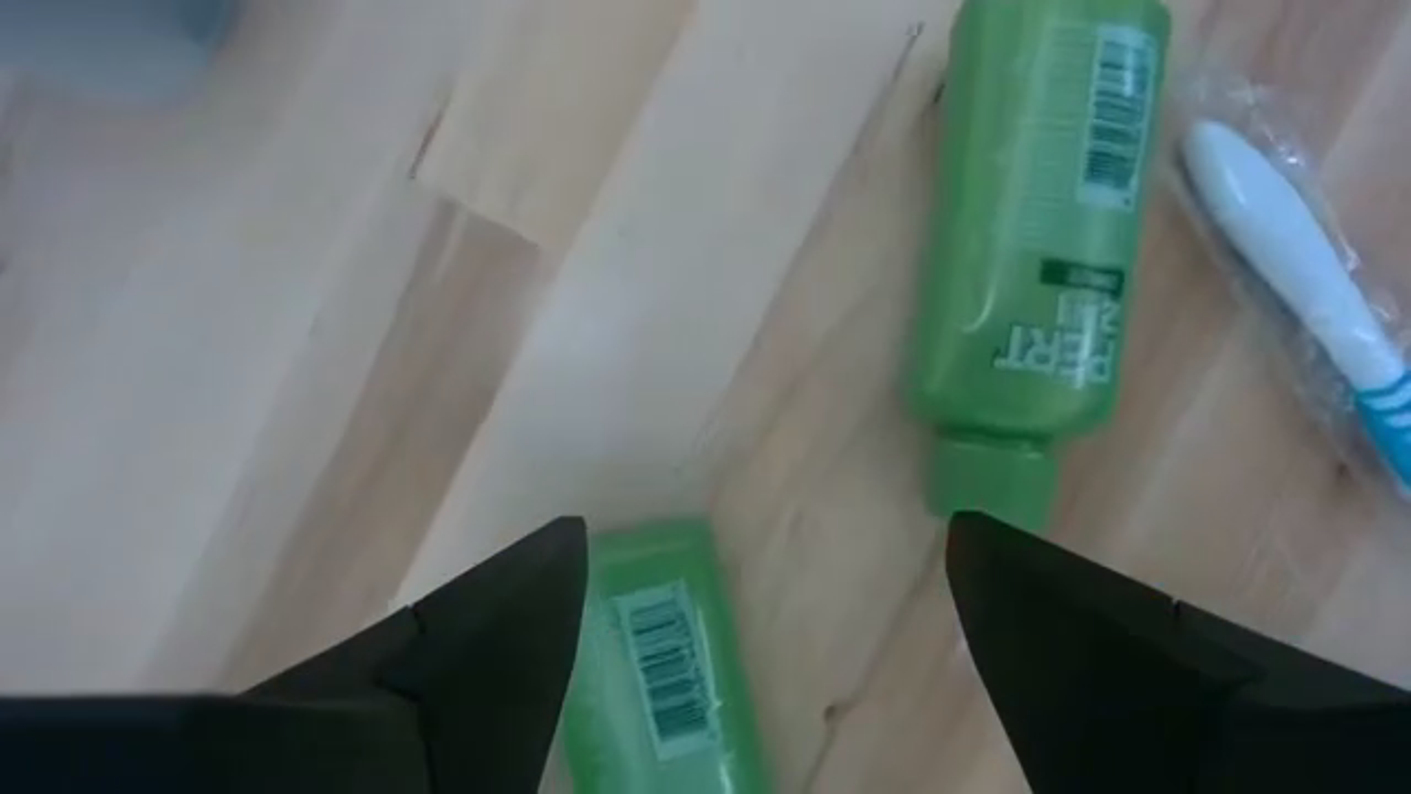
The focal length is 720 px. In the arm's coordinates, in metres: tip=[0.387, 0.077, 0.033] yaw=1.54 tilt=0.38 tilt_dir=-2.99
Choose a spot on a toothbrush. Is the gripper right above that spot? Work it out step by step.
Toothbrush: at (1262, 212)
Where the gripper would land: (773, 498)
Gap right in the image ≈ 0.097 m
Gap up in the image ≈ 0.057 m
Image right, in the arm's axes = (cos(yaw), sin(yaw)) = (cos(1.54), sin(1.54)) = (0.031, 1.000)
Image up, in the arm's axes = (-sin(yaw), cos(yaw)) = (-1.000, 0.031)
Move = gap right × image right + gap up × image up = 0.097 × (0.031, 1.000) + 0.057 × (-1.000, 0.031) = (-0.054, 0.099) m
New position = tip + move = (0.387, 0.077) + (-0.054, 0.099) = (0.333, 0.176) m
Length of the move = √((-0.054)² + 0.099²) = 0.113 m
Lined up (within 0.02 m)? 0.113 ≥ 0.02, so no
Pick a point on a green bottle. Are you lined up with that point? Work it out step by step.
Green bottle: at (1050, 100)
Where the gripper would land: (773, 498)
Gap right in the image ≈ 0.049 m
Gap up in the image ≈ 0.073 m
Image right, in the arm's axes = (cos(yaw), sin(yaw)) = (cos(1.54), sin(1.54)) = (0.031, 1.000)
Image up, in the arm's axes = (-sin(yaw), cos(yaw)) = (-1.000, 0.031)
Move = gap right × image right + gap up × image up = 0.049 × (0.031, 1.000) + 0.073 × (-1.000, 0.031) = (-0.071, 0.051) m
New position = tip + move = (0.387, 0.077) + (-0.071, 0.051) = (0.316, 0.128) m
Length of the move = √((-0.071)² + 0.051²) = 0.087 m
Lined up (within 0.02 m)? 0.087 ≥ 0.02, so no
